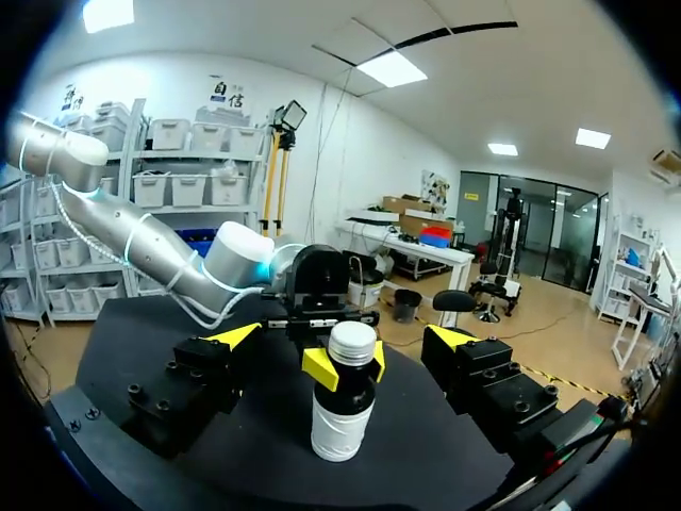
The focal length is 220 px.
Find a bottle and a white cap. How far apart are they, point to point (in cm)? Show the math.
Bottle: pixel (342, 412), depth ~ 17.0 cm
White cap: pixel (353, 338), depth ~ 17.7 cm
Gap across the image ~ 7.7 cm
Depth gap = 17.7 - 17.0 = 0.7 cm
Straight-line distance = sqrt(gap across the image**2 + depth gap**2) = sqrt(7.7**2 + 0.7**2) = 7.7 cm
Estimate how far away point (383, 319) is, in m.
2.05
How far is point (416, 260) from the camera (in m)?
3.12
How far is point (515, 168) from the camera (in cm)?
378.7
